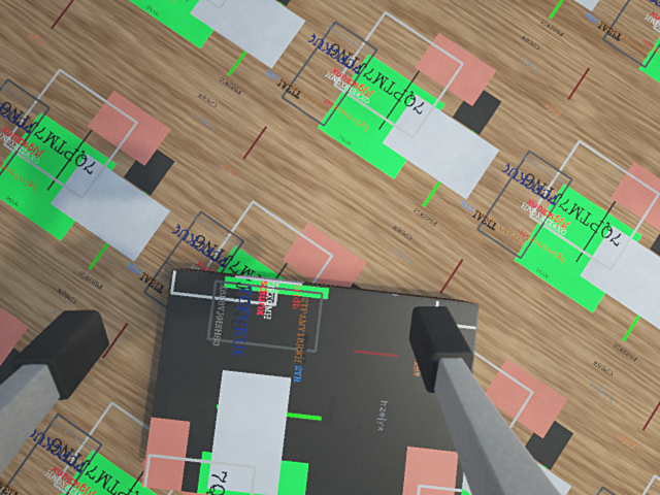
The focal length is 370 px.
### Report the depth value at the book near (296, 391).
21.7 cm

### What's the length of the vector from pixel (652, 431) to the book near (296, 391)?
23.5 cm

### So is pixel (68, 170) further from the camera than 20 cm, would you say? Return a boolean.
true

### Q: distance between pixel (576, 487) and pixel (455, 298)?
14.4 cm

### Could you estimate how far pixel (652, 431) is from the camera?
24.4 cm

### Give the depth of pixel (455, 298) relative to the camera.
24.7 cm

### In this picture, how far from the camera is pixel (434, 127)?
25.3 cm

